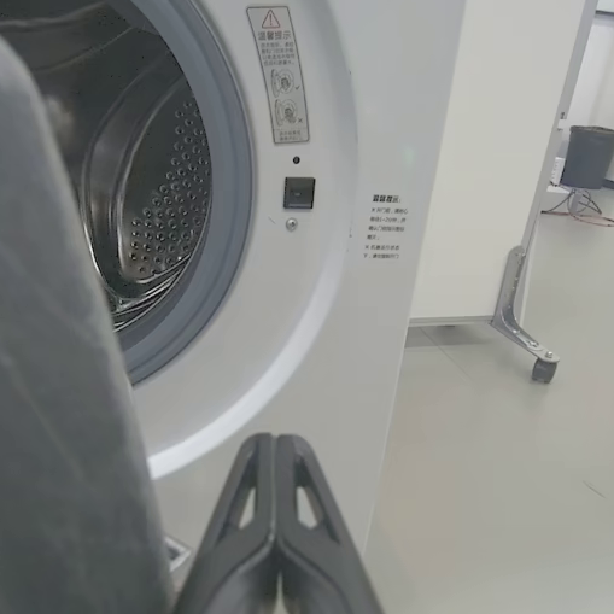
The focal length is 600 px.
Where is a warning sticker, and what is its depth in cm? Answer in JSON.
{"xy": [278, 70], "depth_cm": 38.4}
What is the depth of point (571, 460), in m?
0.994
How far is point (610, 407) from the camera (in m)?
1.153
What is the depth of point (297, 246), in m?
0.457
